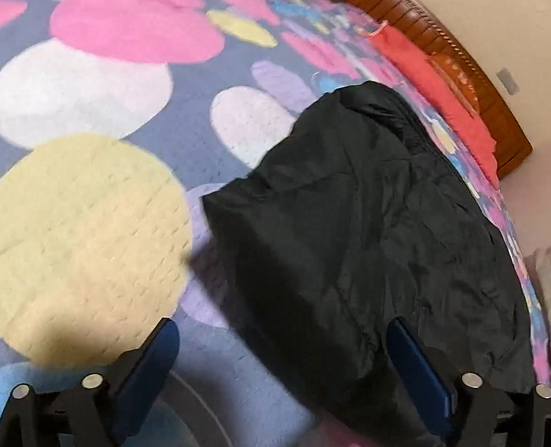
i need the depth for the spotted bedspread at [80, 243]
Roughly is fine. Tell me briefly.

That's 10 cm.

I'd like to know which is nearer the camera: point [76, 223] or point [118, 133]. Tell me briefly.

That would be point [76, 223].

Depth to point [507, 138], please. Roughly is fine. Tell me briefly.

Depth: 130 cm.

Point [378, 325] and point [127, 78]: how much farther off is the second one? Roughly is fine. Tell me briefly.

Around 3 cm deeper.

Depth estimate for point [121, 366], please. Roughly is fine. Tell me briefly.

Roughly 7 cm from the viewpoint.

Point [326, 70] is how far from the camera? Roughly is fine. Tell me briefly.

I'd say 39 cm.

